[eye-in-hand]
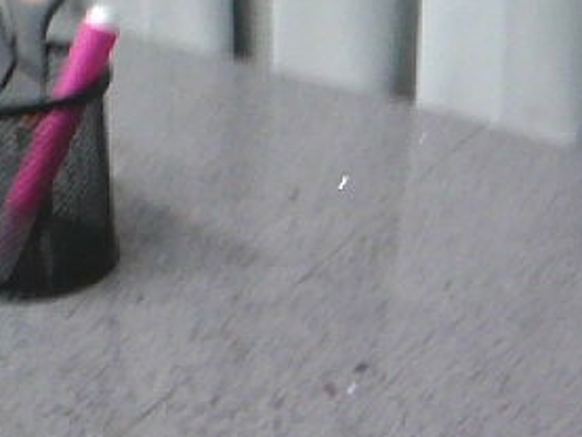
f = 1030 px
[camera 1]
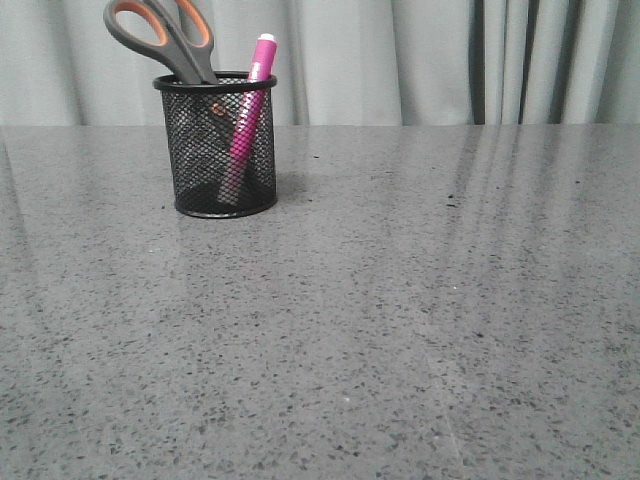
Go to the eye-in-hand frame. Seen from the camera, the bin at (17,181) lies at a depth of 0.479 meters.
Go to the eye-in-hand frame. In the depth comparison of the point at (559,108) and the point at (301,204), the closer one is the point at (301,204).
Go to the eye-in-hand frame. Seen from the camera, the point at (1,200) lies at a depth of 0.482 meters.
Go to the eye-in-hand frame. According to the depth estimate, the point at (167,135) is 0.670 meters from the camera.
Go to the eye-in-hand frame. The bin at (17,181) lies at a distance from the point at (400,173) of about 0.241 meters.
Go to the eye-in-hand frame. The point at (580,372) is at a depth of 0.451 meters.
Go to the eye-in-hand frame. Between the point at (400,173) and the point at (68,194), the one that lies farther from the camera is the point at (400,173).
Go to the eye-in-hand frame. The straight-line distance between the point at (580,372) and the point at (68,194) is 0.249 meters.
